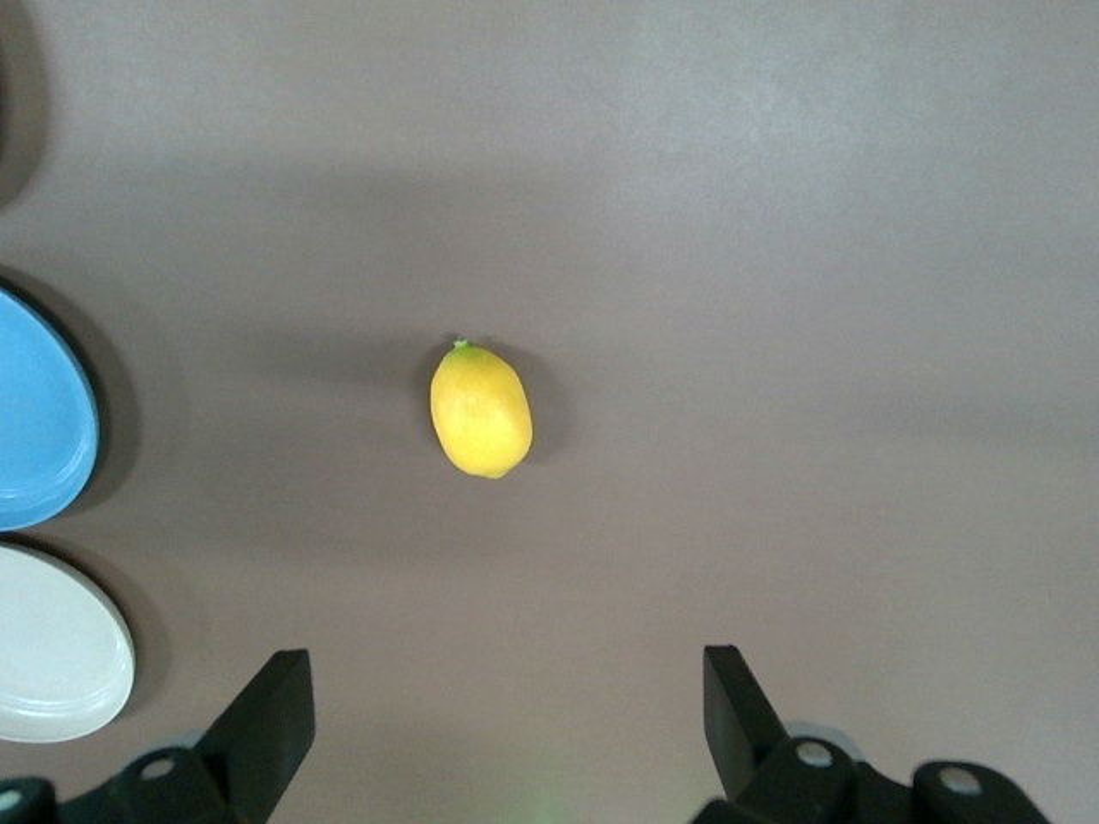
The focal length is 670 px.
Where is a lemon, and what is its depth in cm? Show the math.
Position in the image: (481, 412)
Edge pixels: (481, 347), (481, 476)
Size in pixels = 476 − 347 = 129 px
Physical size ≈ 8.3 cm
Depth = focal length × physical size / size in pixels = 670 × 8.3 / 129 = 43.1 cm
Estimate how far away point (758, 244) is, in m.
0.423
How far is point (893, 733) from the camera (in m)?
0.576
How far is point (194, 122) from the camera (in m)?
0.402
